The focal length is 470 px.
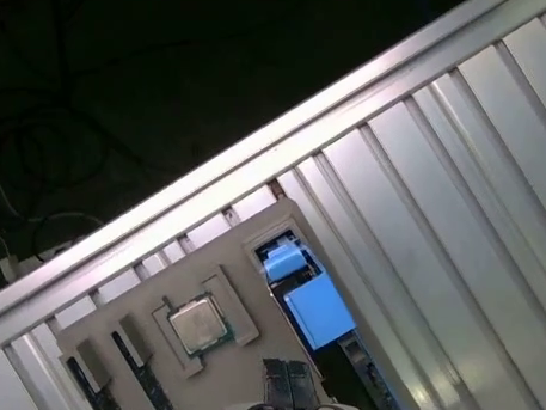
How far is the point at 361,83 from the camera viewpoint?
1.164 ft

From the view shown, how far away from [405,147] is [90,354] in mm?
276

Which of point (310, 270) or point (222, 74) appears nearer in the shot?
point (310, 270)

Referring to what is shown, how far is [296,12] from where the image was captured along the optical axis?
118.3 cm

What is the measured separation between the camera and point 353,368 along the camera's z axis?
0.20 meters

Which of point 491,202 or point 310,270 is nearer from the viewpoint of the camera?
point 310,270

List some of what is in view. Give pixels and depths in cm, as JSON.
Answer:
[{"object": "grey parts tray", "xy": [232, 264], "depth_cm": 34.7}, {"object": "disk", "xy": [314, 311], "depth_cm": 19.8}]

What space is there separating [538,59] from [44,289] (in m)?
0.41

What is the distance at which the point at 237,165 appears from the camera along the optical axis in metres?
0.36

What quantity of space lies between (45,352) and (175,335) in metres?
0.11

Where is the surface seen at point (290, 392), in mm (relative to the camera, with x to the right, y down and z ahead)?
(5, 53, 134)

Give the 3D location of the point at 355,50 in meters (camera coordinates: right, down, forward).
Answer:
(0.207, -0.388, 1.189)

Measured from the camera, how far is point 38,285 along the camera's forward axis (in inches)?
13.88

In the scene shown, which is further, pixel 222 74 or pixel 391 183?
pixel 222 74

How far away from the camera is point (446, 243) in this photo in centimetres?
35.8

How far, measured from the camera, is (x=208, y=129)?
1181 millimetres

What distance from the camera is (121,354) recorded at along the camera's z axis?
320mm

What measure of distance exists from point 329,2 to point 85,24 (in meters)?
0.62
